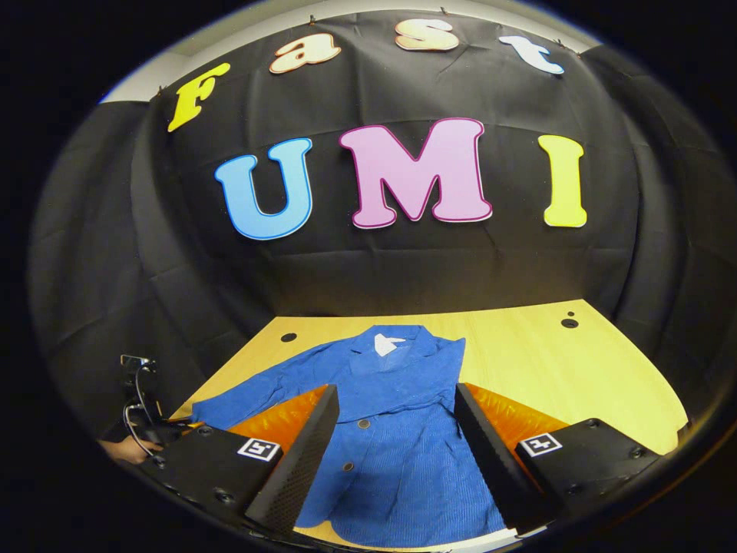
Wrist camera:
1. Who is nearer to the camera, the yellow table at (x=578, y=369) or the surface at (x=399, y=182)?
yellow table at (x=578, y=369)
2. What's the depth of the blue jacket at (x=386, y=430) in this frame (cm)? Leave out the unit.
32.7
3. What is the distance between the camera and the surface at (x=252, y=396) (cm)? Leave out the unit.
44.8
4. Range to the surface at (x=437, y=365) (cm)? Leave out the unit.
48.2
